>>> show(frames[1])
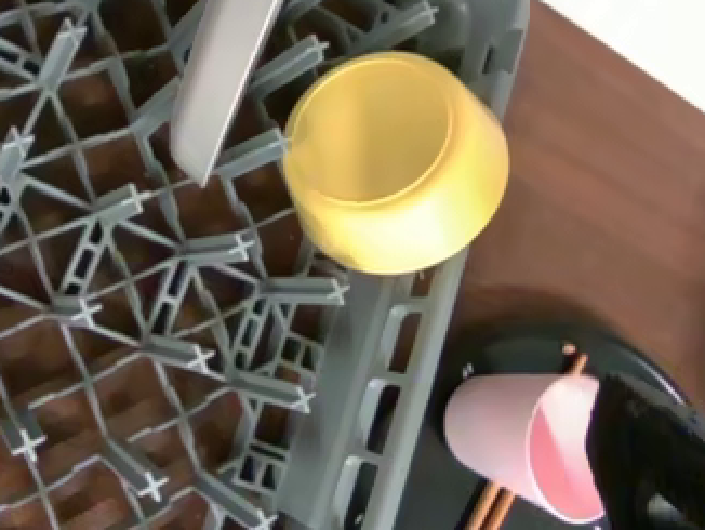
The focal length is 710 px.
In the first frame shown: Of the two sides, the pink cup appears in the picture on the right.
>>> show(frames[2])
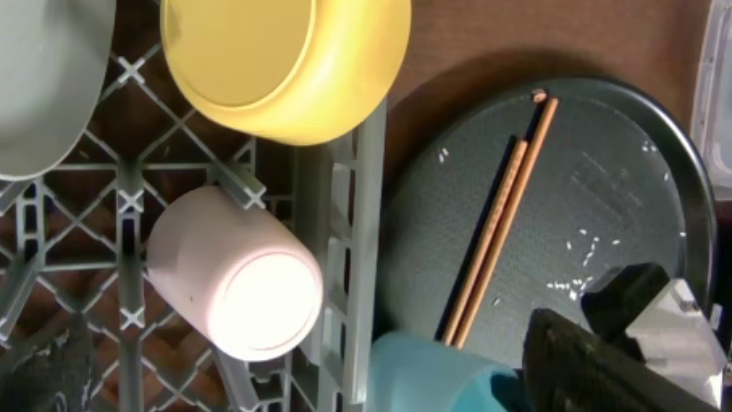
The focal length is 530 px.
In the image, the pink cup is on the left.
